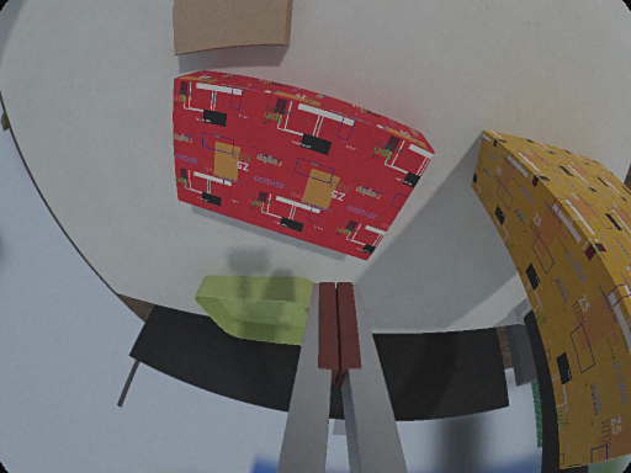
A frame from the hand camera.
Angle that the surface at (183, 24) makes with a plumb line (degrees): 90
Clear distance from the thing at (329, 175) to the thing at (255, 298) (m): 0.109
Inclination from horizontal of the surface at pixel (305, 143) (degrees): 0
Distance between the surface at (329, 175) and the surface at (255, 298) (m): 0.207
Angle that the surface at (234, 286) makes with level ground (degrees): 90
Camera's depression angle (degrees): 46
